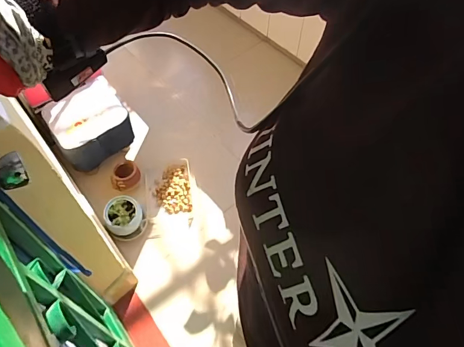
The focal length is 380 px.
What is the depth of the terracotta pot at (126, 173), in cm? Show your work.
Edges: (126, 159), (126, 191)
True span ≈ 12.1 cm
Span in pixels = 191 - 159 = 32 px
Depth = focal length × true span / span in pixels = 380 × 12.1 / 32 = 143.7 cm
